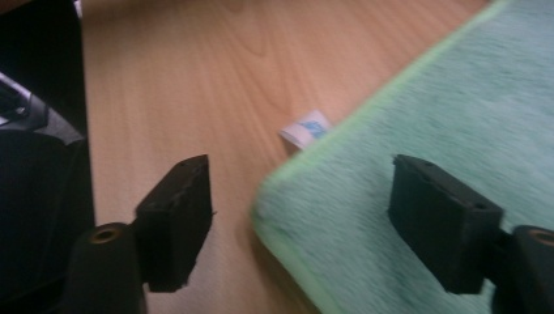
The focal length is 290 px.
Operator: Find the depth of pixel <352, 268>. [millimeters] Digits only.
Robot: 106
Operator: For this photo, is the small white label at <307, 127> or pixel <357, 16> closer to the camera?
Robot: small white label at <307, 127>
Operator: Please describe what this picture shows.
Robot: A green cloth with a small white tag at its edge lies on a wood-grain surface, with two black gripper fingers in the foreground.
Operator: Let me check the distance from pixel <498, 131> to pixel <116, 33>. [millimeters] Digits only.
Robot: 216
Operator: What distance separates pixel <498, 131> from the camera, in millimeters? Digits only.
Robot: 118
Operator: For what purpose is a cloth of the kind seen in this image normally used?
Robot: It is normally used for wiping or drying surfaces.
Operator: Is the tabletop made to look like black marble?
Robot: No, it has a light brown wood-grain look.
